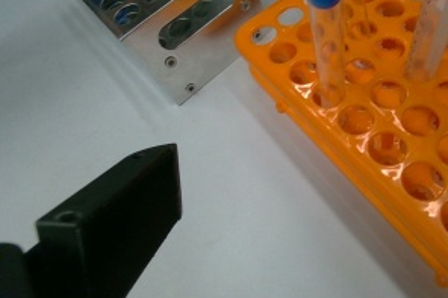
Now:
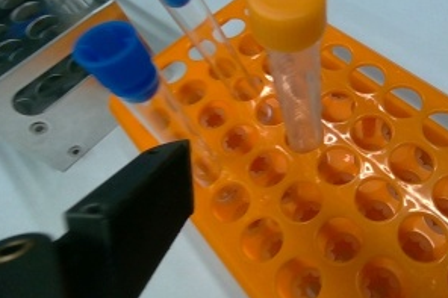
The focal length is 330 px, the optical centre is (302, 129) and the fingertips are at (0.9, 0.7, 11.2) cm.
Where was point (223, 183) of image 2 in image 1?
[347, 105]
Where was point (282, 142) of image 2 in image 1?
[399, 74]
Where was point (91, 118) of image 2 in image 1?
[207, 59]
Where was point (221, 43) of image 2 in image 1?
out of view
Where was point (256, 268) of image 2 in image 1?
[378, 182]
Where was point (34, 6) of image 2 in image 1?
out of view
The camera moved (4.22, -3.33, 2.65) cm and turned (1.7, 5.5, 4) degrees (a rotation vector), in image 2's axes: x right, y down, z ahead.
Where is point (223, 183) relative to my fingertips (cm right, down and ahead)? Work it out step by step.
In image 1: (347, 105)
Lens distortion: small
Corrected for the turn = (347, 105) rotated by (-1.7, -5.5, -4) degrees = (314, 113)
Parallax in x = 314 − 223 = 91 px
Pixels from centre = 314 − 302 = 12 px
Depth = (focal length × move right − pixels from centre × move ahead) ÷ parallax = (330 × 4.22 − 12 × 2.65) ÷ 91 = (1392.6 − 31.8) ÷ 91 = 1360.8 ÷ 91 = 15.0 cm
Right of the camera = (x − centre x) × depth ÷ focal length = (223 − 302) × 15.0 ÷ 330 = -3.6 cm
Down from the camera = (y − centre y) × depth ÷ focal length = (183 − 129) × 15.0 ÷ 330 = 2.5 cm
From the fingertips = (right, down, depth) − fingertips = (-3.6, 2.5, 15.0) − (0.9, 0.7, 11.2) = (-4.5, 1.8, 3.8) cm
Would the fingertips close on that exact spot? no
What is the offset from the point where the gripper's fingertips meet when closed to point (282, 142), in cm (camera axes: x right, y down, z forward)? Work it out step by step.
In image 1: (399, 74)
Lens distortion: small
Corrected for the turn = (399, 74) rotated by (-1.7, -5.5, -4) degrees = (361, 80)
Parallax in x = 361 − 282 = 79 px
Pixels from centre = 361 − 302 = 59 px
Depth = (focal length × move right − pixels from centre × move ahead) ÷ parallax = (330 × 4.22 − 59 × 2.65) ÷ 79 = (1392.6 − 156.35) ÷ 79 = 1236.25 ÷ 79 = 15.6 cm
Right of the camera = (x − centre x) × depth ÷ focal length = (282 − 302) × 15.6 ÷ 330 = -0.9 cm
Down from the camera = (y − centre y) × depth ÷ focal length = (142 − 129) × 15.6 ÷ 330 = 0.6 cm
From the fingertips = (right, down, depth) − fingertips = (-0.9, 0.6, 15.6) − (0.9, 0.7, 11.2) = (-1.8, -0.1, 4.4) cm
Would the fingertips close on that exact spot? no
